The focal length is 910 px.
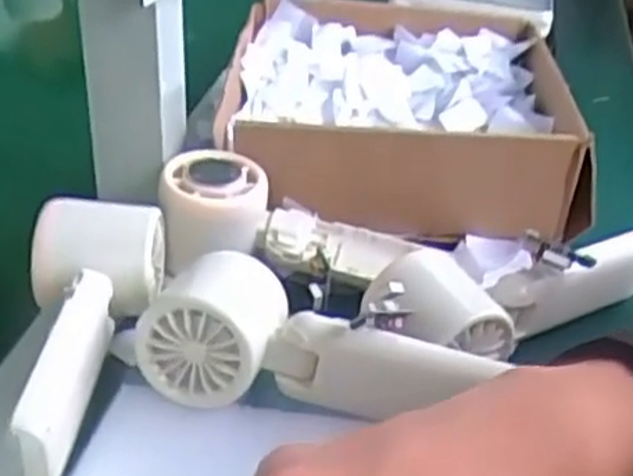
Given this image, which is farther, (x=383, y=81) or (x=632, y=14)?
(x=632, y=14)

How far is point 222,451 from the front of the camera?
1.277 feet

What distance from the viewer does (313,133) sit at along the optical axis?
19.47 inches

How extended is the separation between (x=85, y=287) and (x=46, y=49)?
61.9 cm

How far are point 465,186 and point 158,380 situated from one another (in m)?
0.219

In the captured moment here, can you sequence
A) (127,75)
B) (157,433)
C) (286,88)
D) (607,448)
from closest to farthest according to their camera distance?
1. (607,448)
2. (157,433)
3. (127,75)
4. (286,88)

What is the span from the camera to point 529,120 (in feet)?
1.905

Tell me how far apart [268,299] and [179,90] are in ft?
0.446

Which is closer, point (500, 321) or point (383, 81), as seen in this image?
point (500, 321)

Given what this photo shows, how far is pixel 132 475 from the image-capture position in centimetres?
37.6

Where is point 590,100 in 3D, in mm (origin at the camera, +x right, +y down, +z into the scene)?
(224, -113, 730)

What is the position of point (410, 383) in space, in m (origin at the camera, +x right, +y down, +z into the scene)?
(0.041, 0.064, 0.395)

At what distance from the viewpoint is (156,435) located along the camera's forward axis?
392 millimetres

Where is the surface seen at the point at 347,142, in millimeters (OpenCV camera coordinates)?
(17, -53, 499)

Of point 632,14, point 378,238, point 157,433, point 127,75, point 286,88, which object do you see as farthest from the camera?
point 632,14

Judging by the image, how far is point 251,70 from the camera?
0.611m

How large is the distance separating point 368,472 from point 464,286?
19.3 centimetres

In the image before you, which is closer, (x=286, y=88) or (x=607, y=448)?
(x=607, y=448)

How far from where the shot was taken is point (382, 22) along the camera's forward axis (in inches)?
26.19

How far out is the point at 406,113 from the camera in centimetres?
61.0

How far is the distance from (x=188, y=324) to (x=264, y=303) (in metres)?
0.045

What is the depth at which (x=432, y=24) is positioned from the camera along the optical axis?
25.73 inches

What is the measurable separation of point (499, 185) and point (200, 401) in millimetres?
224
